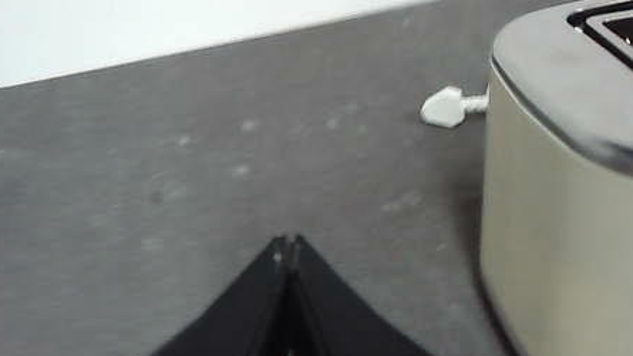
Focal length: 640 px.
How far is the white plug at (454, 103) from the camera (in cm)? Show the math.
True span ~ 3.6 cm
Endpoints: (452, 128), (456, 88)
Span in pixels = sqrt((456 - 452)**2 + (128 - 88)**2) = 40 px
Depth = focal length * true span / span in pixels = 640 * 3.6 / 40 = 57.6 cm
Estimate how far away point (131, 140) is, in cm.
63.4
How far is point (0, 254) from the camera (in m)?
0.52
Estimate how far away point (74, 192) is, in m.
0.57
